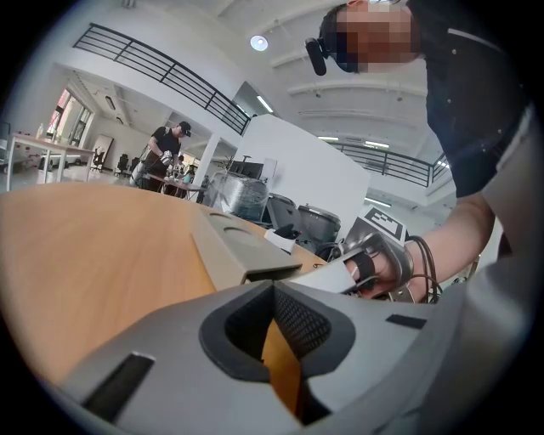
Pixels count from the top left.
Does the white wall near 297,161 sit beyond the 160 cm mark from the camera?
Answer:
Yes.
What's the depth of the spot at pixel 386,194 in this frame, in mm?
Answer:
3450
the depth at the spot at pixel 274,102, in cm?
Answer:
516.4
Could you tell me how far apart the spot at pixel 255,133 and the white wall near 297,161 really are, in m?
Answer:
2.378
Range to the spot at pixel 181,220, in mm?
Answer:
410
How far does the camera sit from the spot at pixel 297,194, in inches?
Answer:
122.4
